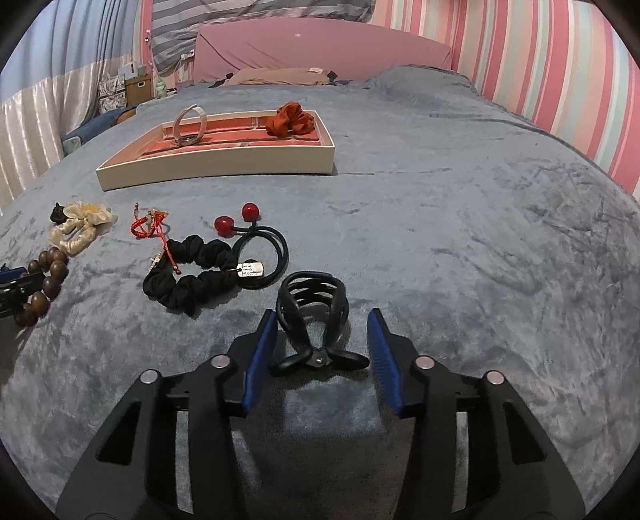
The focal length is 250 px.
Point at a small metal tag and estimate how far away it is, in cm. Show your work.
Position in the image: (247, 269)
Endpoints: (237, 270), (263, 268)
Size in pixels = √((263 - 237)² + (270 - 268)²) = 26 px
True size ≈ 1.6 cm
Depth = focal length × true size / size in pixels = 250 × 1.6 / 26 = 15.4 cm
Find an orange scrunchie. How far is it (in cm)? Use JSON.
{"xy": [292, 120], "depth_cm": 37.6}
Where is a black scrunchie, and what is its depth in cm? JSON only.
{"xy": [181, 295], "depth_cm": 12.5}
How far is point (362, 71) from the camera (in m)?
1.403
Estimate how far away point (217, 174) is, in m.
0.263
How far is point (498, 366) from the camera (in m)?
0.120
